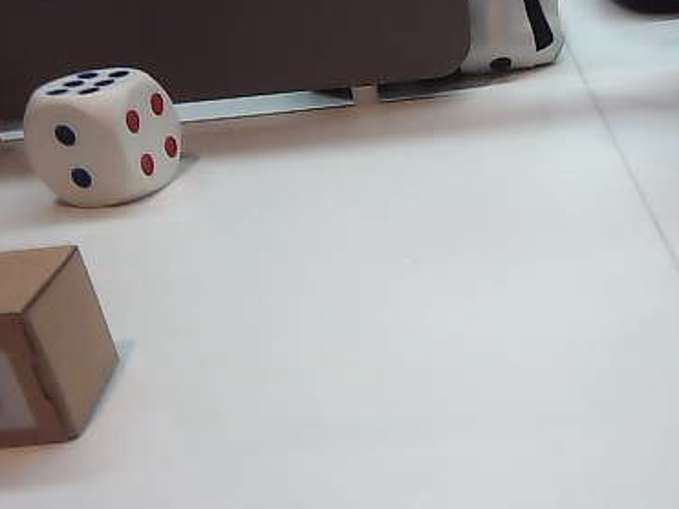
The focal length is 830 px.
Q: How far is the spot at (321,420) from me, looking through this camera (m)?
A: 0.369
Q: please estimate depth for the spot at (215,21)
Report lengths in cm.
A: 74.1
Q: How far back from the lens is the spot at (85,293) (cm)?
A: 41.7
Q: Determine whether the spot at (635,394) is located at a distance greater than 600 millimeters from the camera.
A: no
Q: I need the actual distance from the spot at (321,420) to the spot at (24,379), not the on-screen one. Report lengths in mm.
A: 128
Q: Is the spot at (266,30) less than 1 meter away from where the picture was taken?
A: yes
